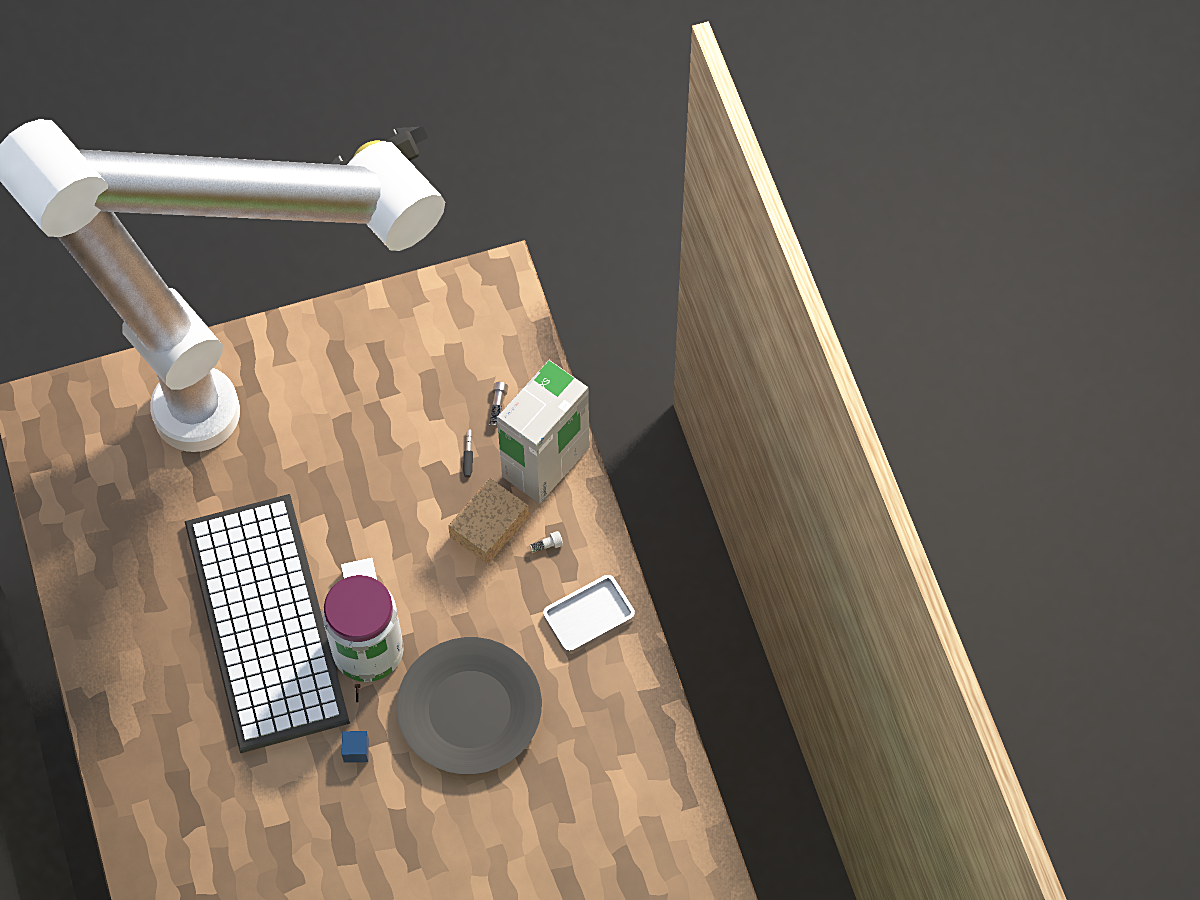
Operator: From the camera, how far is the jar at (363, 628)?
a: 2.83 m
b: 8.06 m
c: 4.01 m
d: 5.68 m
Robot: a
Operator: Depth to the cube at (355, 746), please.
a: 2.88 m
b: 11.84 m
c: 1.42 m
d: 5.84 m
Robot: a
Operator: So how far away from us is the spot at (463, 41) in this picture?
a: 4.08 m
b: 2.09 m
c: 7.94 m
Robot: a
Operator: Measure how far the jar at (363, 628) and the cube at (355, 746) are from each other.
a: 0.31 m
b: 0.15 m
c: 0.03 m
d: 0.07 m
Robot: b
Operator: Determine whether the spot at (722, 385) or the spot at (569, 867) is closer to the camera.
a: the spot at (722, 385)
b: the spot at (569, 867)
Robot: b
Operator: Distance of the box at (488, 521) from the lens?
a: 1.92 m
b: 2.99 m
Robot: b
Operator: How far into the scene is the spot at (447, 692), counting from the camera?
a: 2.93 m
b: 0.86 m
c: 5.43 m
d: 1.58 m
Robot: a
